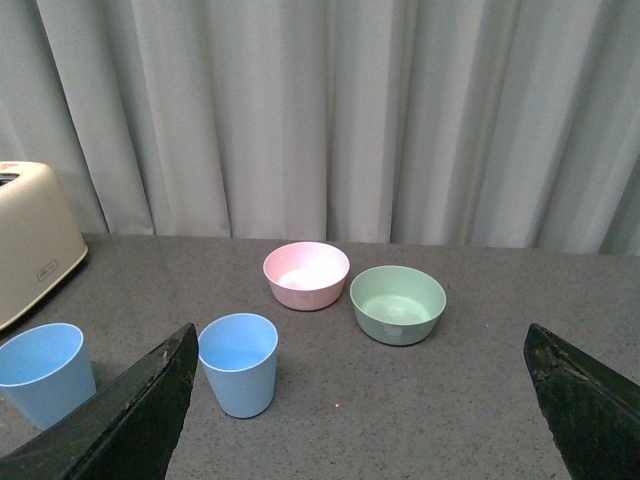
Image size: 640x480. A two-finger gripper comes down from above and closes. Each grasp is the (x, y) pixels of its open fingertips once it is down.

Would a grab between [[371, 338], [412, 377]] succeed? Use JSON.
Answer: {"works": false, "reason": "finger_hits_object"}

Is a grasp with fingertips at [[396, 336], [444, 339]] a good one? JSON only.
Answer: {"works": false, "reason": "slips"}

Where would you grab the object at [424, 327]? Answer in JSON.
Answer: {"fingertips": [[354, 317], [388, 353]]}

